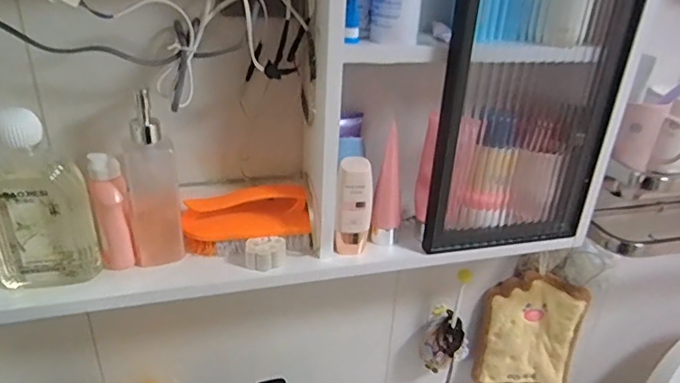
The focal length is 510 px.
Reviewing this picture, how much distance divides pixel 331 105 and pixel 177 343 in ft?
1.387

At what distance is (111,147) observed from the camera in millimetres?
512

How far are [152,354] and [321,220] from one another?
338 mm

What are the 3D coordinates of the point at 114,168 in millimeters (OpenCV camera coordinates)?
(-215, -22, 498)

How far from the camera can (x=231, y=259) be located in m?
0.546

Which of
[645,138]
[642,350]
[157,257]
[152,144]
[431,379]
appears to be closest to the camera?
[152,144]

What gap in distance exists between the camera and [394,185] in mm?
571

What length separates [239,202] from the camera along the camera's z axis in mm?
551

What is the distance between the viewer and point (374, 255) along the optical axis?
0.579m

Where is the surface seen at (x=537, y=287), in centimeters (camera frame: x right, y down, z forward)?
(29.4, 14.2, 75.3)

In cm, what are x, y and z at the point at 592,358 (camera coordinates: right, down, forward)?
(53.6, 35.4, 106.7)

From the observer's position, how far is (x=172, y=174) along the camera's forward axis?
0.499 meters

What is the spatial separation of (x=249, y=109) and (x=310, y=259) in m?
0.174

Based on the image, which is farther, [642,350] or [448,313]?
[642,350]

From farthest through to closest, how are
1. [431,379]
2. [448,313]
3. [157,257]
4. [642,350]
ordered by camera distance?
[642,350], [431,379], [448,313], [157,257]

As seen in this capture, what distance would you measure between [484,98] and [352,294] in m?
0.369

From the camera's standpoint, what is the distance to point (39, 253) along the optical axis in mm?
497

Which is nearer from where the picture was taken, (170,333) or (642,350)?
(170,333)

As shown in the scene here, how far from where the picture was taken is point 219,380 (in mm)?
748

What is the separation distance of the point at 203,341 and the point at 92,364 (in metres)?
0.142

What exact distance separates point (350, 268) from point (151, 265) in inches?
8.26

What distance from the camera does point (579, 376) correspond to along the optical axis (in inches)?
42.42

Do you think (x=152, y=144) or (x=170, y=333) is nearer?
(x=152, y=144)
